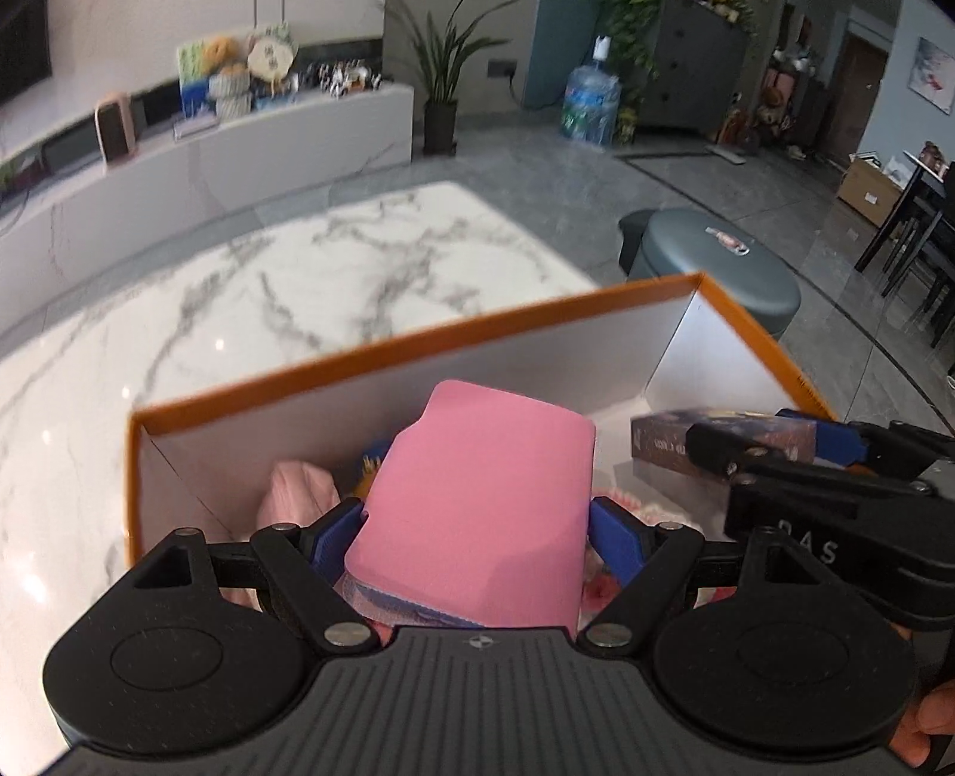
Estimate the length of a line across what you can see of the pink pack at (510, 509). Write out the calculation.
Real size ≈ 6.7 cm
Edges: (370, 491), (587, 520)
Size in pixels = √((587 − 370)² + (520 − 491)²) = 219 px
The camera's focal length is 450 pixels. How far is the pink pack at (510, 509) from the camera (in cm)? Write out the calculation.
Distance from the camera = focal length × real size ÷ size in pixels = 450 × 6.7 ÷ 219 = 13.8 cm
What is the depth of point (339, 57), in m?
1.168
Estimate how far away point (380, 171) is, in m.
1.371
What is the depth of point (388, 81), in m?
1.225
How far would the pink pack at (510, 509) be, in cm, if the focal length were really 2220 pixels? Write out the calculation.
Distance from the camera = focal length × real size ÷ size in pixels = 2220 × 6.7 ÷ 219 = 67.9 cm
